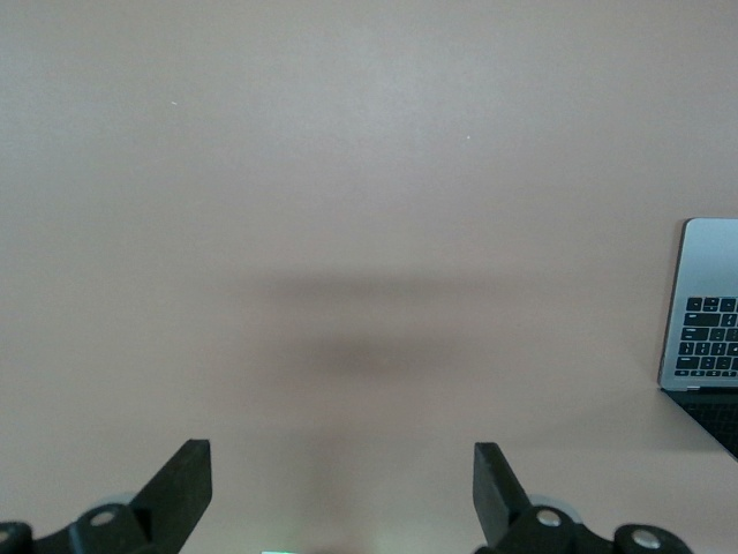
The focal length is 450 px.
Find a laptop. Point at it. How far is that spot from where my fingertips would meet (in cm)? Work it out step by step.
Where the fingertips would meet: at (344, 451), depth ~ 16.4 cm
Laptop: at (698, 374), depth ~ 54.1 cm
Forward = object depth - fingertip depth = 54.1 - 16.4 = 37.7 cm
Right of the fingertips ~ 40.9 cm
Down from the fingertips ~ 5.1 cm
Distance = sqrt(forward**2 + right**2 + down**2) = sqrt(37.7**2 + 40.9**2 + 5.1**2) = 55.9 cm
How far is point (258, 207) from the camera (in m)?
0.519
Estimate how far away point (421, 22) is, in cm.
46.9
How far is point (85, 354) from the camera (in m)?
0.569
